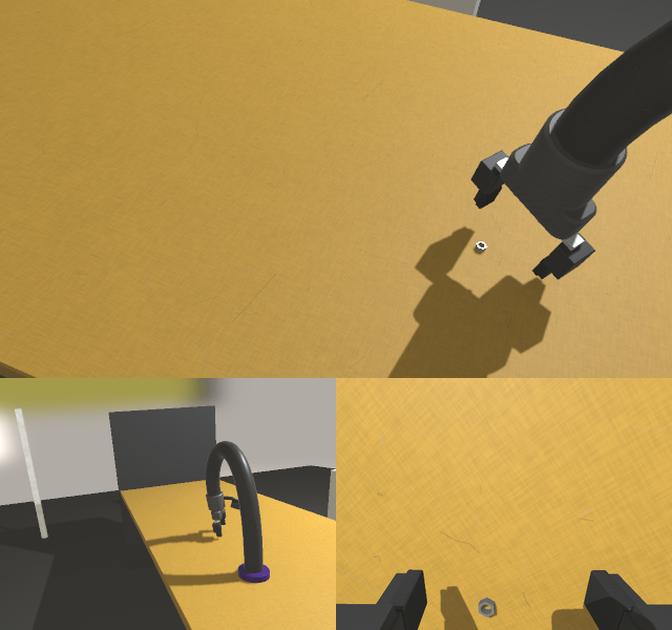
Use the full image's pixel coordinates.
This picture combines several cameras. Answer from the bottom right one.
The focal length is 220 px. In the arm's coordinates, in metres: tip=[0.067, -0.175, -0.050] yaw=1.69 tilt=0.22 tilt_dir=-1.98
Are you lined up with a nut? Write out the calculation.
Nut: at (486, 611)
Where the gripper would land: (510, 569)
Error right in the picture ≈ -0.014 m
Error up in the picture ≈ -0.030 m
Picture right, in the arm's axes = (cos(yaw), sin(yaw)) = (cos(1.69), sin(1.69)) = (-0.119, 0.993)
Picture up, in the arm's axes = (-sin(yaw), cos(yaw)) = (-0.993, -0.119)
Move = error right × picture right + error up × picture up = -0.014 × (-0.119, 0.993) + (-0.030) × (-0.993, -0.119) = (0.031, -0.010) m
New position = tip + move = (0.067, -0.175) + (0.031, -0.010) = (0.098, -0.185) m
Length of the move = √(0.031² + (-0.010)²) = 0.033 m
Lined up (within 0.02 m)? 0.033 ≥ 0.02, so no
